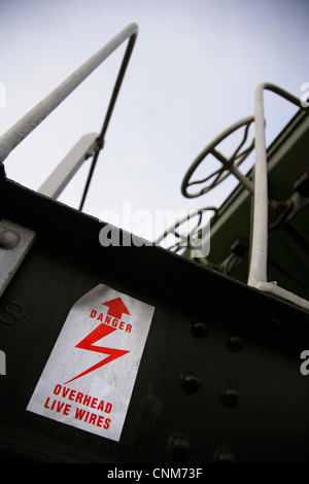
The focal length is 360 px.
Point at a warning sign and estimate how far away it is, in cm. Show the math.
Pixel: (95, 363)
Edges: (70, 424), (122, 295)
Apparent span = √((122 − 70)² + (424 − 295)²) = 139 px
Physical span ≈ 18.9 cm
Depth = focal length × physical span / apparent span = 360 × 18.9 / 139 = 48.9 cm
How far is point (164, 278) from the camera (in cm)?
58.2
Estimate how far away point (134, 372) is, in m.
0.500
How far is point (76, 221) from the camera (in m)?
0.519
